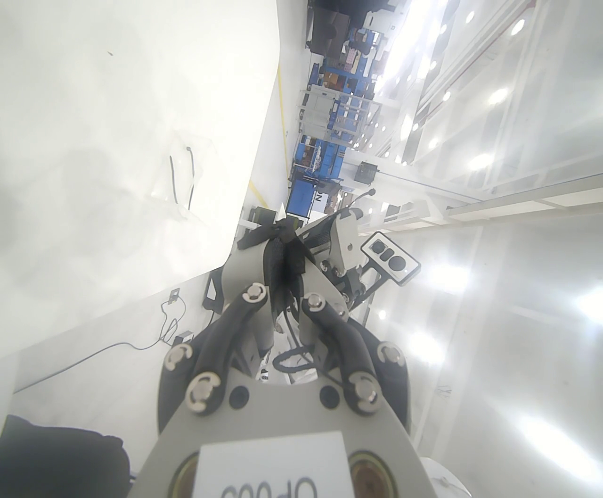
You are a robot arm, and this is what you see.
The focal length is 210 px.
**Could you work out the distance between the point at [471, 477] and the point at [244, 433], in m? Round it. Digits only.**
6.0

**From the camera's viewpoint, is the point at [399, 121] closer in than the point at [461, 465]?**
No.

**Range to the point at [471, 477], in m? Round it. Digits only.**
3.5

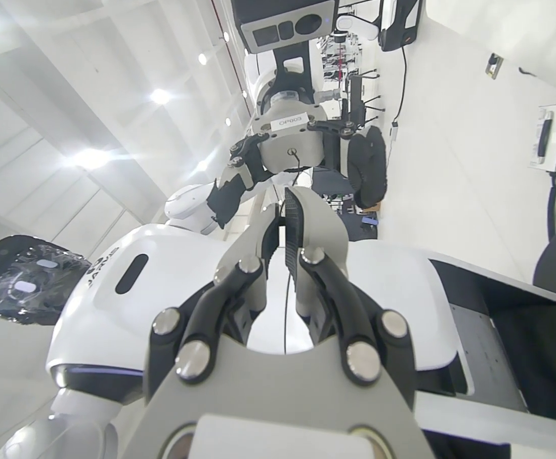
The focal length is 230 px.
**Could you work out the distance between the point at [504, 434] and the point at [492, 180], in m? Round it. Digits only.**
1.5

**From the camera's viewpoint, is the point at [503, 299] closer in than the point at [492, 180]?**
Yes.

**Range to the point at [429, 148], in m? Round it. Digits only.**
2.0

